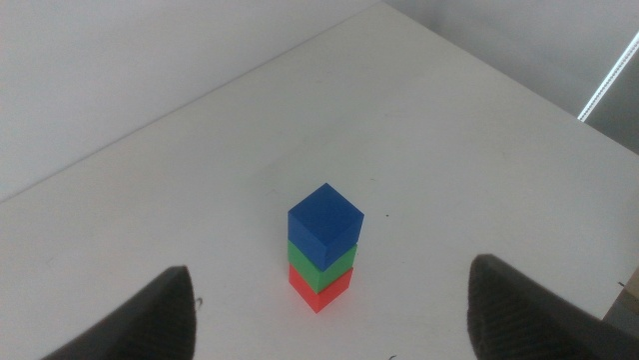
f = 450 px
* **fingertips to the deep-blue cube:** 10.5 inches.
